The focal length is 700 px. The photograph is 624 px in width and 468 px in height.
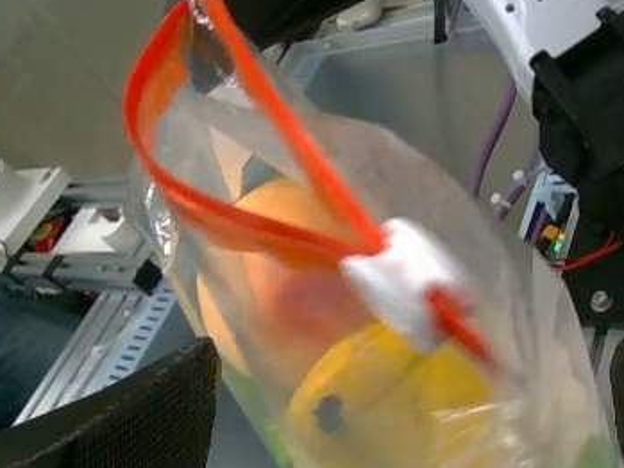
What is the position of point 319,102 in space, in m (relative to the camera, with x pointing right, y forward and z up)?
(0.010, 0.809, 0.148)

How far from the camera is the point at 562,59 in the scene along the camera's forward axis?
1.311ft

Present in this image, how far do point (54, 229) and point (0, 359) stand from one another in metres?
0.211

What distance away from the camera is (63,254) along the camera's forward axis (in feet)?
2.702

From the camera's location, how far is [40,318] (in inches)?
37.66

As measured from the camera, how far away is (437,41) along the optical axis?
756mm

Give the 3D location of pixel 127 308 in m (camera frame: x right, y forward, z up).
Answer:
(-0.182, 0.732, -0.076)

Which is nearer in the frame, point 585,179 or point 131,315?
point 585,179

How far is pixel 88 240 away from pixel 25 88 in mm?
927

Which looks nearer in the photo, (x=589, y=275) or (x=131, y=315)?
(x=589, y=275)

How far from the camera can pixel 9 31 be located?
1.481 metres

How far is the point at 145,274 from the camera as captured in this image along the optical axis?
717 mm

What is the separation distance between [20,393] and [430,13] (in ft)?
2.342

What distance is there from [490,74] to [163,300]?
389mm

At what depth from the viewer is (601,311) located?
435 mm

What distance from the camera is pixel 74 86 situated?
1532 mm
